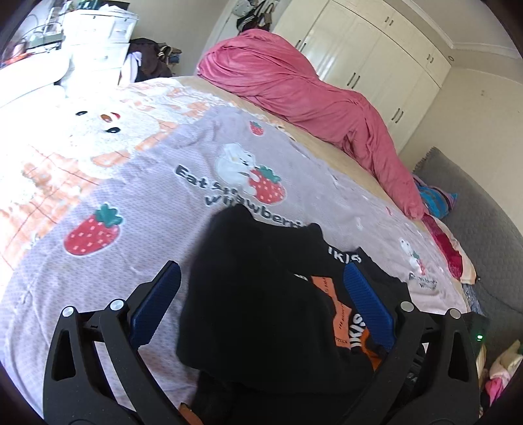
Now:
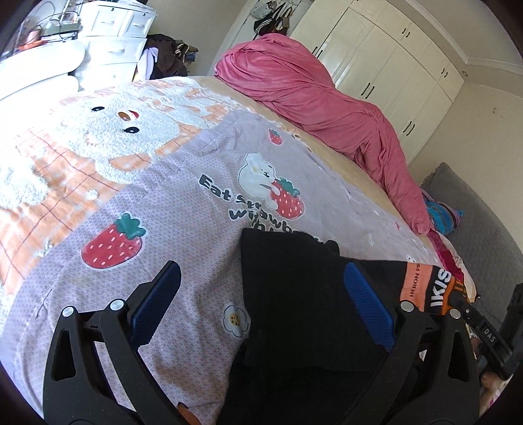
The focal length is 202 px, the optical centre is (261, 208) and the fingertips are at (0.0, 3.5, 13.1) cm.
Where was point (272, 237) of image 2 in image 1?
[248, 223]
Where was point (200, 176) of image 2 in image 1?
[177, 166]
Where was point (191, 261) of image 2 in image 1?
[166, 245]
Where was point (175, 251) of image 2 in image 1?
[150, 237]
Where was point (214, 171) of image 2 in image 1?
[191, 161]
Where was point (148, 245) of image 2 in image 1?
[125, 232]
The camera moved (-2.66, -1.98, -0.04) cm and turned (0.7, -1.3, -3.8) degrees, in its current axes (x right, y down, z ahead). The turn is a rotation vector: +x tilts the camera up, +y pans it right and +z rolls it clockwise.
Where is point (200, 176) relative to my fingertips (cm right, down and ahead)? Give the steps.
Same point in image 1: (177, 166)
Lens distortion: too large to triangulate
Depth by eye ≈ 28.3 cm
Right of the camera ≈ -8.8 cm
Down from the camera ≈ -4.7 cm
Offset = (right, down, depth) - fingertips = (-8.8, -4.7, 28.3) - (0.0, 3.5, 13.1) = (-8.8, -8.2, 15.2) cm
Is that point where the fingertips would close? no
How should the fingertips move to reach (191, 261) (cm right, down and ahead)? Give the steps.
Same point in image 1: (166, 245)
Lens distortion: too large to triangulate
Depth by eye ≈ 19.7 cm
Right of the camera ≈ -7.3 cm
Down from the camera ≈ 5.5 cm
Offset = (right, down, depth) - fingertips = (-7.3, 5.5, 19.7) - (0.0, 3.5, 13.1) = (-7.3, 2.0, 6.6) cm
Is that point where the fingertips would close? no
